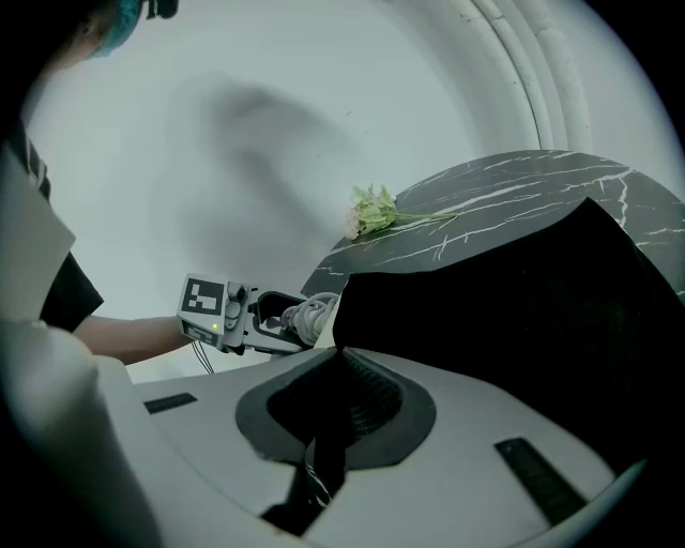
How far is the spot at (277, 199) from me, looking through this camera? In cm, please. 38.7 centimetres
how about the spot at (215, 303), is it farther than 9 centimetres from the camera yes
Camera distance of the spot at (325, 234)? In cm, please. 45.9 centimetres
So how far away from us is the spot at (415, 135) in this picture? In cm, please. 42.0 centimetres
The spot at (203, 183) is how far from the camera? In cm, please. 30.5 centimetres
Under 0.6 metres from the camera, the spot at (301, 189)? yes
